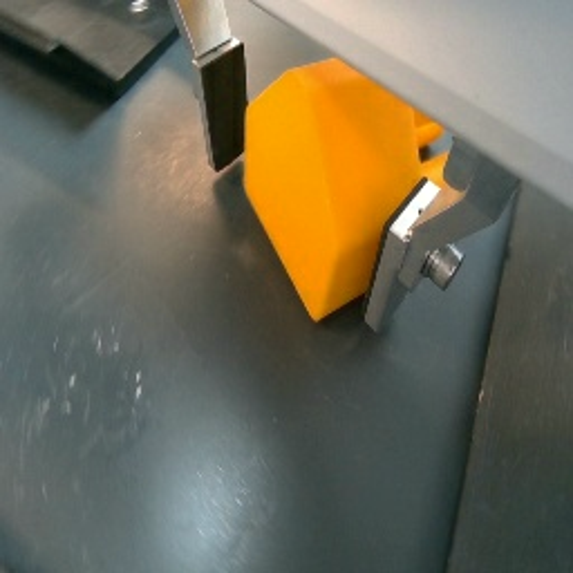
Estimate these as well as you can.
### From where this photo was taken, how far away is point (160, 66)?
around 21.0 cm

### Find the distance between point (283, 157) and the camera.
around 11.9 cm

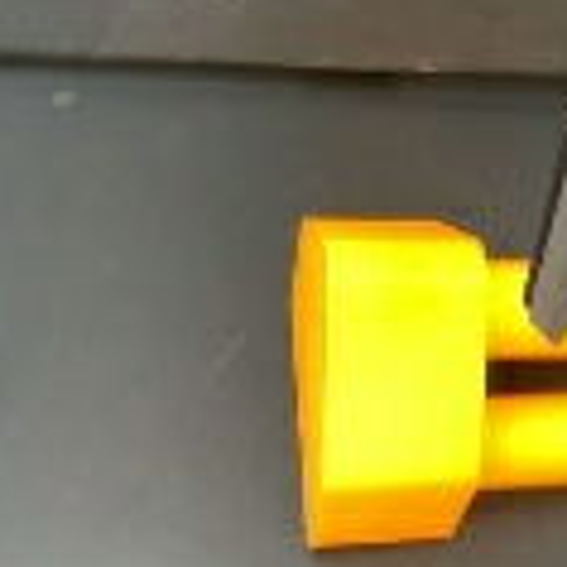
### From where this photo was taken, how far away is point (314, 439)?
around 19.2 cm

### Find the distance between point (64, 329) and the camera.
around 24.5 cm

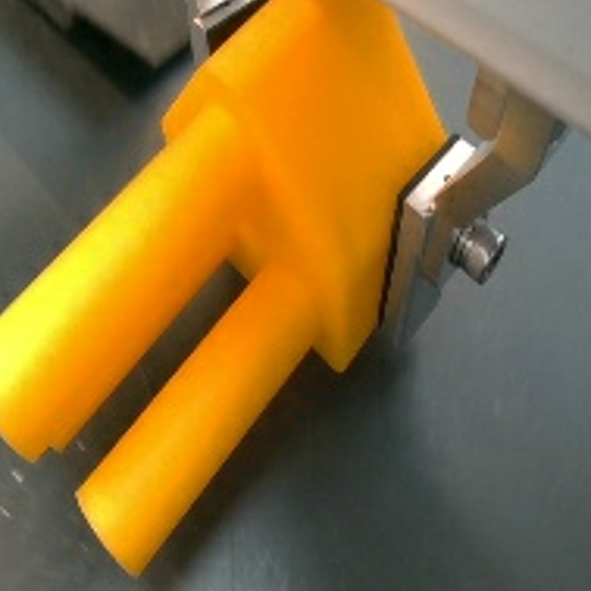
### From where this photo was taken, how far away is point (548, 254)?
around 16.4 cm

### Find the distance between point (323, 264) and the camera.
around 10.8 cm

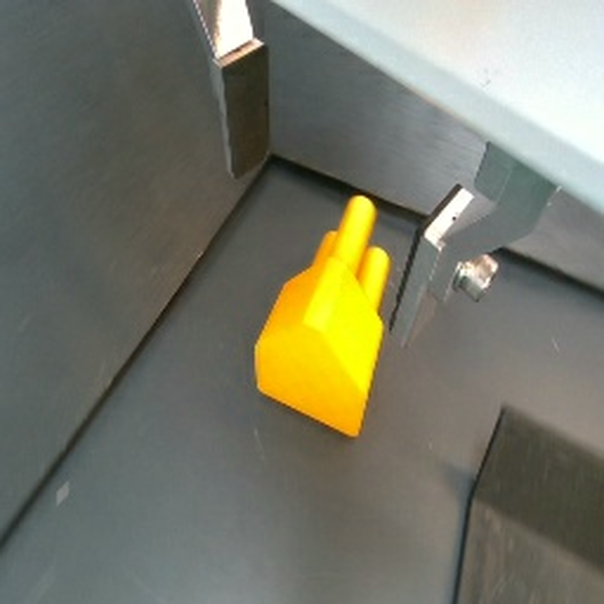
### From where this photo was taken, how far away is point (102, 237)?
around 22.6 cm

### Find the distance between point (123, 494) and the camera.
around 20.0 cm

